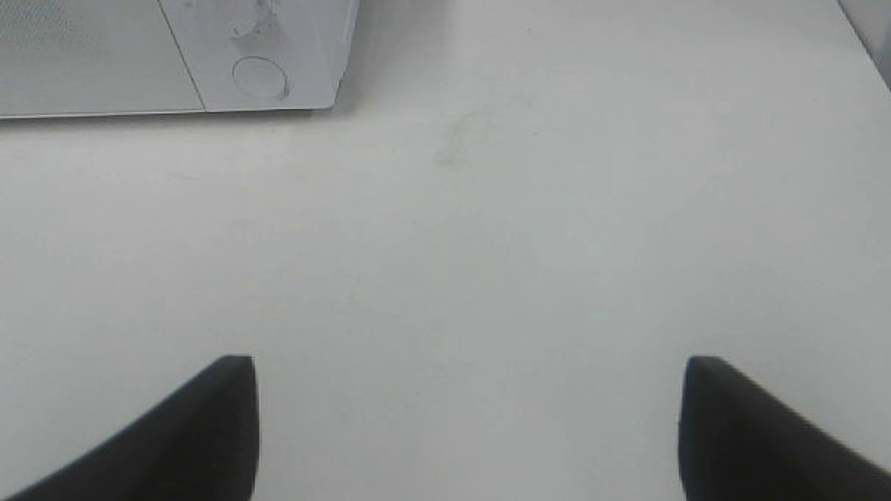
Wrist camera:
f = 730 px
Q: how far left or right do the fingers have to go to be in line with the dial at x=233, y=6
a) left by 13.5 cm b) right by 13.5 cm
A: a
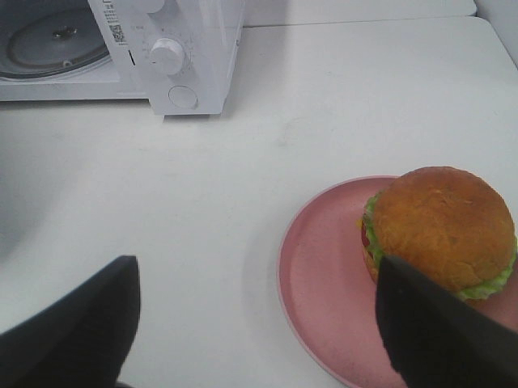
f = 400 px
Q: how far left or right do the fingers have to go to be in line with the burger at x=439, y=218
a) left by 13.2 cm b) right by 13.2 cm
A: b
